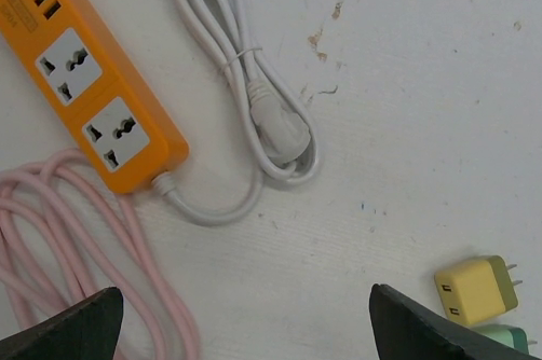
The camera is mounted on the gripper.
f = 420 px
[request] Suppose someone mistakenly exchanged the positions of the yellow plug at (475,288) and the orange power strip. Would the yellow plug end up on the left or right of the orange power strip from this camera's view?
[reply] left
[request] If the gripper were lined up over the orange power strip but meant to reach the yellow plug, which way should it shift in the image, right or left?
[reply] right
[request] If a horizontal line sweeps up the photo from its bottom edge, which would it touch first, the yellow plug or the orange power strip?
[reply] the yellow plug
